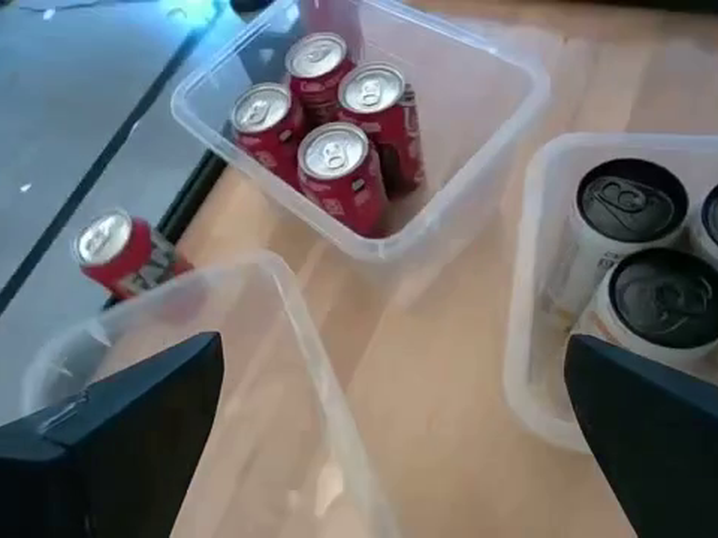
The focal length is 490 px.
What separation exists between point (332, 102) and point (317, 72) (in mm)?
28

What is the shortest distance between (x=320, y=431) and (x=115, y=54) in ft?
7.45

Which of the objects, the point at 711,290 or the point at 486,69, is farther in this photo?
the point at 486,69

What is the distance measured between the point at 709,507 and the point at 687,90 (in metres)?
0.56

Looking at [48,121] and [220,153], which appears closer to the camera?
[220,153]

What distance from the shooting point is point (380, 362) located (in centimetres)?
42.4

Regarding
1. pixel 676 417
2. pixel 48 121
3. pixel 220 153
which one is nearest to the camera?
pixel 676 417

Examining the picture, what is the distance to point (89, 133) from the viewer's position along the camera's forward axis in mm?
1879

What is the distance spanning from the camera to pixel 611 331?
0.25 m

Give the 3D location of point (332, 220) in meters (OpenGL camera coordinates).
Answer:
(-0.018, 0.032, -0.322)

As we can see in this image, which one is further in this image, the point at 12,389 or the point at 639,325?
the point at 12,389

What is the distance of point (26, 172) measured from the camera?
6.045 feet

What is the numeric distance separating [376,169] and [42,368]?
0.28 metres

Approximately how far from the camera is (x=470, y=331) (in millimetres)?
424

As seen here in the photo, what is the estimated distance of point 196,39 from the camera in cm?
203.2

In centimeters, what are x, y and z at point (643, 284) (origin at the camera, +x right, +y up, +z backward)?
(14.2, -0.8, -24.8)

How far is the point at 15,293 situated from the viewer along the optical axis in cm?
157.1

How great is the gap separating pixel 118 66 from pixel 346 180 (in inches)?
84.38

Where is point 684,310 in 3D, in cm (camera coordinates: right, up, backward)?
(15.6, -2.0, -23.9)

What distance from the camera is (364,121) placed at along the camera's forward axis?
0.39m

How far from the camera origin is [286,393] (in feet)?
1.39

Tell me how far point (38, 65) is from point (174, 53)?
721mm

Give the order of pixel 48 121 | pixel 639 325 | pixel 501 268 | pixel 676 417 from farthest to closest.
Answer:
pixel 48 121 > pixel 501 268 > pixel 639 325 > pixel 676 417
